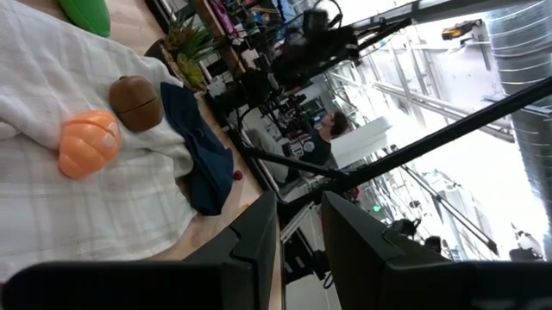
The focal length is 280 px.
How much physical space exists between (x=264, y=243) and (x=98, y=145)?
227 mm

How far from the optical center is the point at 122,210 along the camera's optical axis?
284 millimetres

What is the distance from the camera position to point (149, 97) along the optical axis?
1.088 ft

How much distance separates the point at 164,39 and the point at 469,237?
16.114 feet

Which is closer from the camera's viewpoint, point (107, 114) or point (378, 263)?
point (378, 263)

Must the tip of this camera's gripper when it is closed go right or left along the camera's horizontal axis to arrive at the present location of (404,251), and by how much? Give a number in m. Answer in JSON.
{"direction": "right", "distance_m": 0.018}

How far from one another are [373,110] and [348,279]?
498.4cm

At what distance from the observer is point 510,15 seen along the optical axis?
6.214 ft

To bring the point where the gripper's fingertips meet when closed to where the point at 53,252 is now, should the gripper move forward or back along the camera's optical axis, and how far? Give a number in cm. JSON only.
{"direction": "forward", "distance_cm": 9.3}

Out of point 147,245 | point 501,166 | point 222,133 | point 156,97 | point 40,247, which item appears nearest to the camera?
point 40,247

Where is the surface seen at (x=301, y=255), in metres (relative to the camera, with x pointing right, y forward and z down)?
(0.076, 0.893, 0.313)

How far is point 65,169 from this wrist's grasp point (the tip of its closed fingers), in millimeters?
216

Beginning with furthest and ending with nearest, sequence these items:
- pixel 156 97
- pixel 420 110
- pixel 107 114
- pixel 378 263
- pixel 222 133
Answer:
pixel 420 110 → pixel 222 133 → pixel 156 97 → pixel 107 114 → pixel 378 263

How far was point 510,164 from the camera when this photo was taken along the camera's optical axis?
118.58 inches

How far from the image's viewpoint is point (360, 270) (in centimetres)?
7.0

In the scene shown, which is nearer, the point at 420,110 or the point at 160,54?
the point at 160,54

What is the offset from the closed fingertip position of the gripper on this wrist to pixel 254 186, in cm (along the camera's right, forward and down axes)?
(-7.5, 65.2, 6.0)

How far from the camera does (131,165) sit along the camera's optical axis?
318 millimetres

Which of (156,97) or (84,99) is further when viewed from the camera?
(156,97)

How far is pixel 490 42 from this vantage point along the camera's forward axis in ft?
6.974

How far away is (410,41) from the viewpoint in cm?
389.1

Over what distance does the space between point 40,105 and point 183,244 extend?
21.2 centimetres

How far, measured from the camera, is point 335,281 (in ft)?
0.289

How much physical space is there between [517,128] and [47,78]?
3022 mm

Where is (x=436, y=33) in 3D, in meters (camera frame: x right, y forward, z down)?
(1.929, 3.356, -1.511)

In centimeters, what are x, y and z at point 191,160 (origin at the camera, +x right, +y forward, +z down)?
(-12.9, 42.0, 0.5)

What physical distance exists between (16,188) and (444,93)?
4363mm
